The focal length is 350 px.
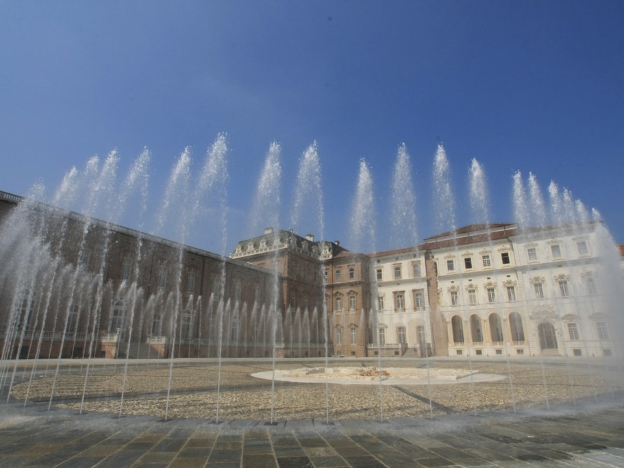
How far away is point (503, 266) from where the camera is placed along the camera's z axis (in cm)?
4448

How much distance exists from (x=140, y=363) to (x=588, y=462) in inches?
1049

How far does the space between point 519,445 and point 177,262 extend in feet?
124

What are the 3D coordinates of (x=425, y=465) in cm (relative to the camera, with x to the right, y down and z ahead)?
(132, 271, 414)

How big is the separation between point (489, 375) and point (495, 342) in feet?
93.1

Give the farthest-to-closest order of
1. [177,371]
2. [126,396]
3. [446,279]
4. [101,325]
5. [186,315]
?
[446,279] → [186,315] → [101,325] → [177,371] → [126,396]

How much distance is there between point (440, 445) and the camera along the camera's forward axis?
198 inches

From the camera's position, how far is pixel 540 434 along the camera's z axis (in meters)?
5.66

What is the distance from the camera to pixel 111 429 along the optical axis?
222 inches

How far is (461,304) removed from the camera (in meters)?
46.1

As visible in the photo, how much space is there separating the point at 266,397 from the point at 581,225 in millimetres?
30276

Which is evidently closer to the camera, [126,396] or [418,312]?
[126,396]

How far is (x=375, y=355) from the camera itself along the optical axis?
162ft

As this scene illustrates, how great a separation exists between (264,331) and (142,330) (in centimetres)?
1639

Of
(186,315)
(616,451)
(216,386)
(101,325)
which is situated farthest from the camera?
(186,315)

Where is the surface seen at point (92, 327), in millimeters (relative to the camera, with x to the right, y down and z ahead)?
(-18820, 8028, 30127)

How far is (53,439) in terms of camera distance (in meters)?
5.01

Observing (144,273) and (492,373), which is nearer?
(492,373)

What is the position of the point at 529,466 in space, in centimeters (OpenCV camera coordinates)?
(250, 268, 410)

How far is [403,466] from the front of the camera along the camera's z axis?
4.09 metres

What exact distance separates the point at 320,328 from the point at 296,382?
41.3 meters

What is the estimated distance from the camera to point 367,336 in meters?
51.9

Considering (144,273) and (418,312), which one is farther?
(418,312)
